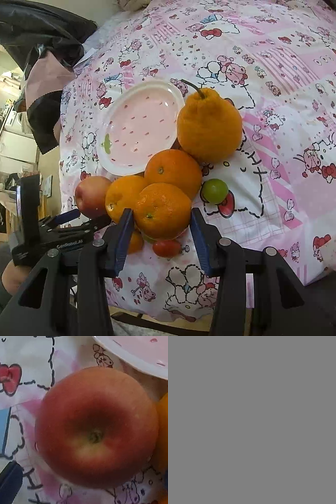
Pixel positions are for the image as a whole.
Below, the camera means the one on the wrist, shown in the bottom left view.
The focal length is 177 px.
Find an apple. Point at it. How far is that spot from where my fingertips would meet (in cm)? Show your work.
Where the fingertips would meet: at (92, 460), depth ≈ 13.1 cm
Apple: at (96, 426), depth ≈ 8.6 cm
Forward = object depth - fingertip depth = 8.6 - 13.1 = -4.5 cm
Right of the fingertips ≈ 0.2 cm
Down from the fingertips ≈ -2.9 cm
Distance = sqrt(forward^2 + right^2 + down^2) = sqrt((-4.5)^2 + 0.2^2 + (-2.9)^2) = 5.4 cm
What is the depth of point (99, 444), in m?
0.087
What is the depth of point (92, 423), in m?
0.085
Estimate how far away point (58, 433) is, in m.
0.087
